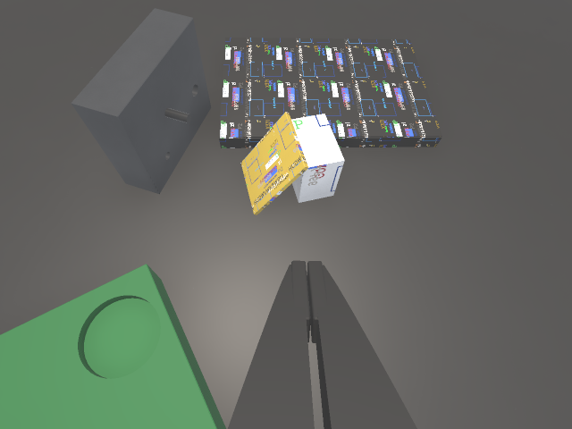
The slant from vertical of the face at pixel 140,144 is 0 degrees.
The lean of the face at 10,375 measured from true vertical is 90 degrees.
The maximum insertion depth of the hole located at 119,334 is 0.3 inches.
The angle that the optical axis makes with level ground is 62 degrees.
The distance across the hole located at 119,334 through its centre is 2.0 inches.
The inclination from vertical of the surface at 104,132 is 0 degrees.
